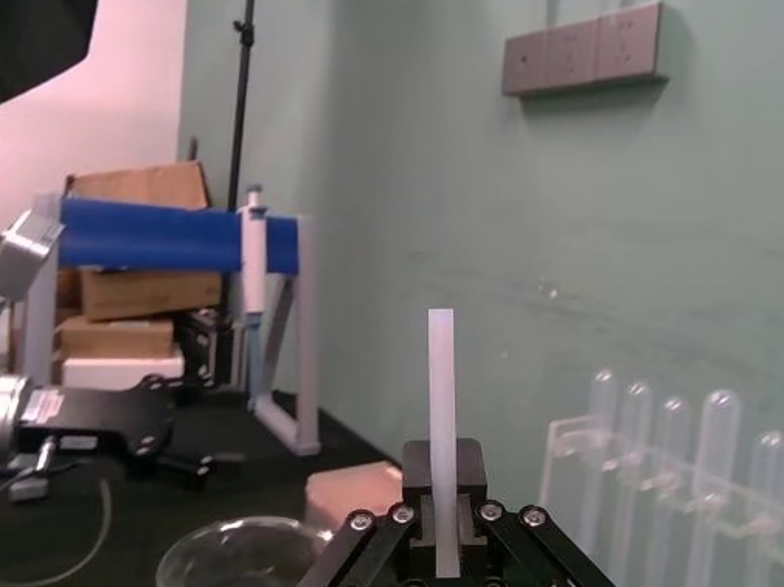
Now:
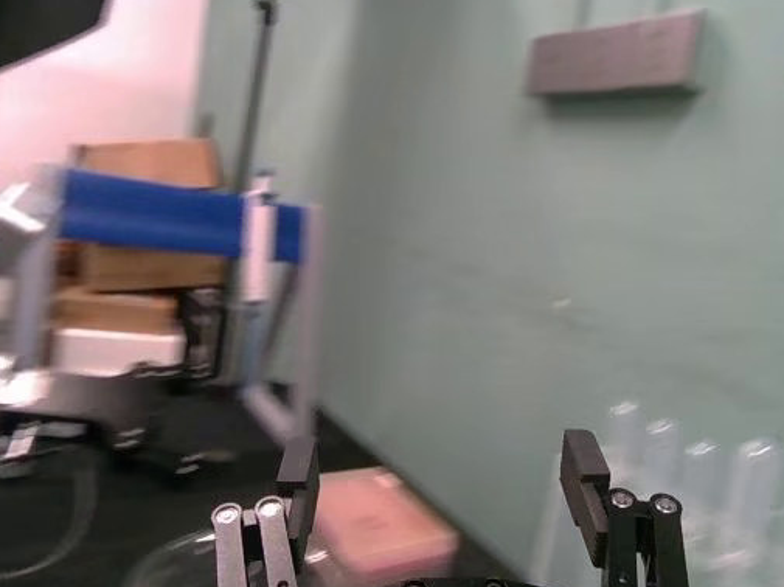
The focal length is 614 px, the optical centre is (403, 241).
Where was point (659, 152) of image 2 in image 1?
[632, 141]
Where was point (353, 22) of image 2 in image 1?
[330, 37]
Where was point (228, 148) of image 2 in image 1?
[217, 170]
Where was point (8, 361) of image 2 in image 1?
[23, 381]
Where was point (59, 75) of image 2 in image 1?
[45, 109]
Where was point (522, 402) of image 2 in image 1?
[521, 394]
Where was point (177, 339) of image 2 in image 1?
[177, 361]
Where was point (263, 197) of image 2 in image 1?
[255, 212]
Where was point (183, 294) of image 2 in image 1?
[180, 317]
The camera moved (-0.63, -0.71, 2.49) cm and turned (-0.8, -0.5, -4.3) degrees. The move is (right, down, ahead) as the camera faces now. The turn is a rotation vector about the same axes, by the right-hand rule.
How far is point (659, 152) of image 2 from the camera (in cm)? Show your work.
Same point in image 1: (632, 141)
Lens distortion: small
With the camera's turn undone = (632, 141) rotated by (0.8, 0.5, 4.3) degrees = (646, 150)
Shift in x = 646 - 659 = -13 px
Pixels from centre = 646 - 403 = 243 px
Depth = (focal length · move right - pixels from centre · move ahead) / shift = (614 · (-0.63) - 243 · 2.49) / (-13) = (-386.82 - 605.07) / (-13) = -991.89 / (-13) = 76.3 cm
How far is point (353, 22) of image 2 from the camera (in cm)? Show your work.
Same point in image 1: (330, 37)
Lens distortion: small
With the camera's turn undone = (330, 37) rotated by (0.8, 0.5, 4.3) degrees = (351, 23)
Shift in x = 351 - 353 = -2 px, too small to triangulate
Depth ≈ 143.4 cm
